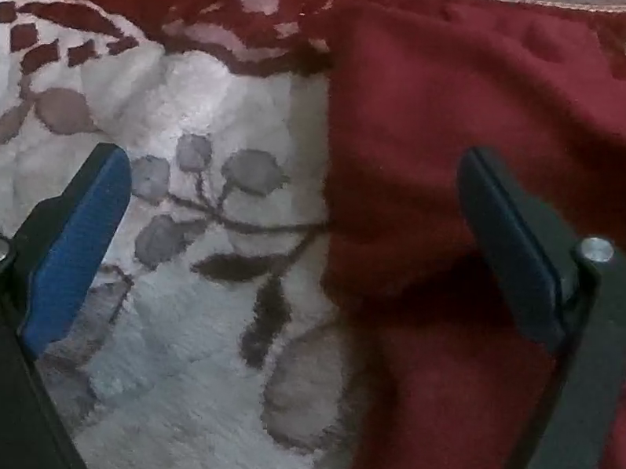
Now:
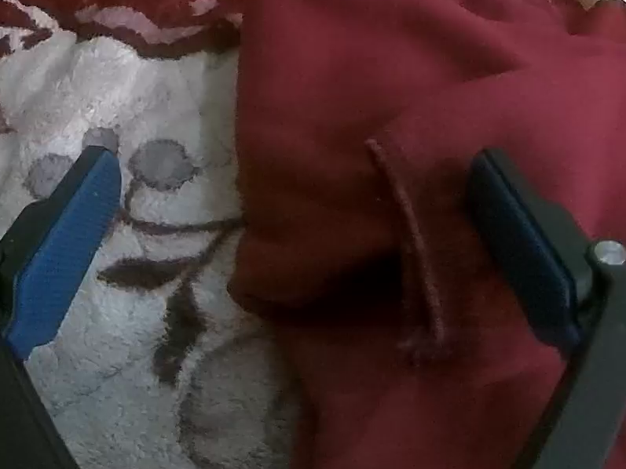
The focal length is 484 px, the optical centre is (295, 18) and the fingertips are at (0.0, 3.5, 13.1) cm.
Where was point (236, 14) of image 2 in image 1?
[319, 40]
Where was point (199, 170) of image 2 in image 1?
[288, 178]
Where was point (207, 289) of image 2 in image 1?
[294, 283]
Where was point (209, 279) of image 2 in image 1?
[296, 275]
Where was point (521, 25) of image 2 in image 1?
[571, 67]
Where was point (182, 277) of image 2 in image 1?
[271, 272]
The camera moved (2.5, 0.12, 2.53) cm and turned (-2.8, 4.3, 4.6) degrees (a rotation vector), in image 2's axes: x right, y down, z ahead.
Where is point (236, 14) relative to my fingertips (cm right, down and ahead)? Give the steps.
Match in image 1: (319, 40)
Lens distortion: small
Without the rotation = (319, 40) rotated by (2.8, -4.3, -4.6) degrees = (283, 16)
Parallax in x = 283 - 236 = 47 px
Pixels from centre = 283 - 295 = -12 px
Depth = (focal length * move right - pixels from centre * move ahead) / parallax = (484 * 2.5 - (-12) * 2.53) / 47 = (1210 - (-30.36)) / 47 = 1240.36 / 47 = 26.4 cm
Right of the camera = (x - centre x) * depth / focal length = (236 - 295) * 26.4 / 484 = -3.2 cm
Down from the camera = (y - centre y) * depth / focal length = (14 - 18) * 26.4 / 484 = -0.2 cm
From the fingertips = (right, down, depth) - fingertips = (-3.2, -0.2, 26.4) - (0.0, 3.5, 13.1) = (-3.2, -3.7, 13.3) cm
Between the fingers? no
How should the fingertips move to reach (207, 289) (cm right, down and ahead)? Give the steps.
Match in image 1: (294, 283)
Lens distortion: too large to triangulate
Estimated depth: about 14.5 cm
Right of the camera: about -3.0 cm
Down from the camera: about 9.3 cm
From the fingertips = (right, down, depth) - fingertips = (-3.0, 9.3, 14.5) - (0.0, 3.5, 13.1) = (-3.0, 5.8, 1.4) cm
Between the fingers? no
